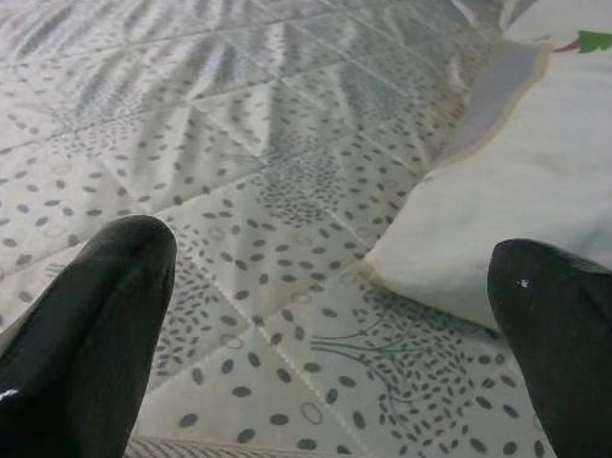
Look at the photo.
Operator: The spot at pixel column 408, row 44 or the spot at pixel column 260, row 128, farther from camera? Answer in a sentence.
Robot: Of the spot at pixel column 408, row 44 and the spot at pixel column 260, row 128, the camera is farther from the spot at pixel column 408, row 44.
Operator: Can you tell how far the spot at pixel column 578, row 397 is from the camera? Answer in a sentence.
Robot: The spot at pixel column 578, row 397 sits 7.4 cm from the camera.
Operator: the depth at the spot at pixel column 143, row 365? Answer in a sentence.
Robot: The image puts the spot at pixel column 143, row 365 at a depth of 8.7 cm.
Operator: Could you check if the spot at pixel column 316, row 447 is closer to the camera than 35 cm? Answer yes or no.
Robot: yes
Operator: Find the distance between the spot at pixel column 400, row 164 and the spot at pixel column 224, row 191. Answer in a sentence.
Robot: The distance from the spot at pixel column 400, row 164 to the spot at pixel column 224, row 191 is 14.8 cm.
